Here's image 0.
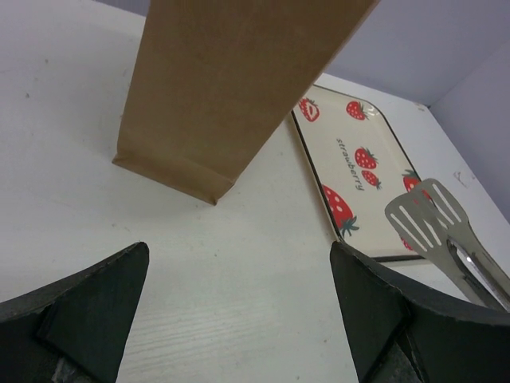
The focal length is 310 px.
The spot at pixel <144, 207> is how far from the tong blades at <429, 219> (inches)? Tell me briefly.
Best guess: 10.7 inches.
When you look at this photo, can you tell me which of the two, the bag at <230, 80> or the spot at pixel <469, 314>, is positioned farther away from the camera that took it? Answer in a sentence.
The more distant is the bag at <230, 80>.
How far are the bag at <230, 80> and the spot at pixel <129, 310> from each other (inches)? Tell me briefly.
Roughly 6.7 inches in a straight line.
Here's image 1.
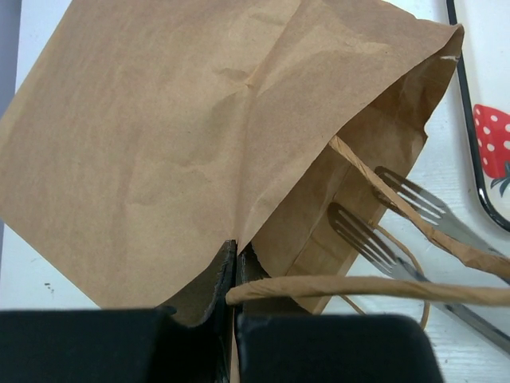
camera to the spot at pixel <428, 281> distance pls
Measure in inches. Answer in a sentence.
It's 11.1 inches away.
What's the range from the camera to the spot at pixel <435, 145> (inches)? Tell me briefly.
11.8 inches, roughly.
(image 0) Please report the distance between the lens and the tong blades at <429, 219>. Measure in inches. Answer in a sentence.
The tong blades at <429, 219> sit about 11.0 inches away.
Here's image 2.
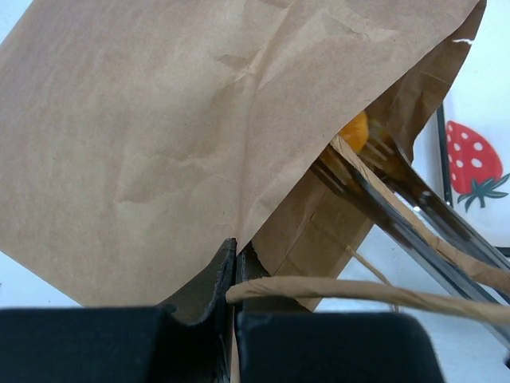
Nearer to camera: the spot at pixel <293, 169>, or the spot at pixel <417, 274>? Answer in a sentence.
The spot at pixel <293, 169> is closer to the camera.
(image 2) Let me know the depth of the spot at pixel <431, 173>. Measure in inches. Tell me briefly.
Approximately 11.8 inches.
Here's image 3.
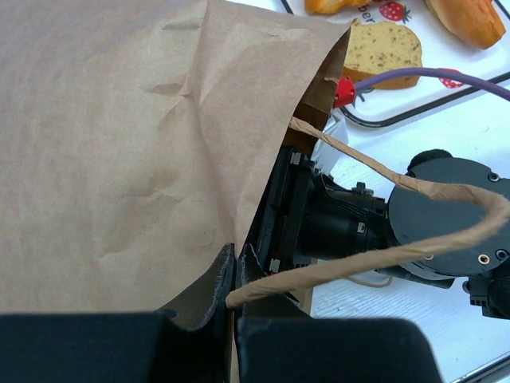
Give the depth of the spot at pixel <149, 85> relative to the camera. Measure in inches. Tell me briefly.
Roughly 8.2 inches.
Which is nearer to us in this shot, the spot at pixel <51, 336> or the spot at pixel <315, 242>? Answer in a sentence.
Pretty sure it's the spot at pixel <51, 336>.
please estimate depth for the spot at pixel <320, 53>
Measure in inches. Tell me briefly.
Around 5.7 inches.
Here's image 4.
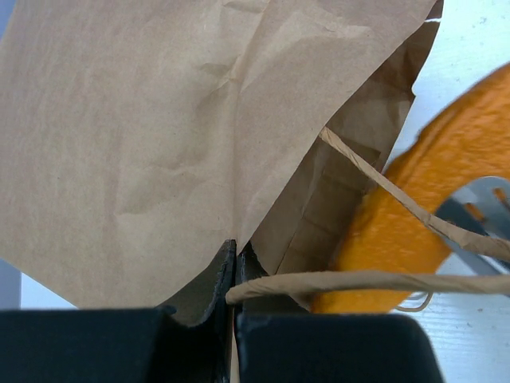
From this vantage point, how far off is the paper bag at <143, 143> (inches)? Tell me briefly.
9.0 inches.
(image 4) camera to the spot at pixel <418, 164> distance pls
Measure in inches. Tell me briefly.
Estimated at 6.0 inches.
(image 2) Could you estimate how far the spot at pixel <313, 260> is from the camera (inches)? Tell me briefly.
Looks like 11.7 inches.
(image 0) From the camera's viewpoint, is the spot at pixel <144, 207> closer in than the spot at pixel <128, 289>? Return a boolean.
False
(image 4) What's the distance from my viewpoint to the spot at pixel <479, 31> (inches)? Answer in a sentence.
It's about 10.9 inches away.
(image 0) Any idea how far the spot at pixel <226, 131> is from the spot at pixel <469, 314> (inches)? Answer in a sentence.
They're about 9.0 inches apart.
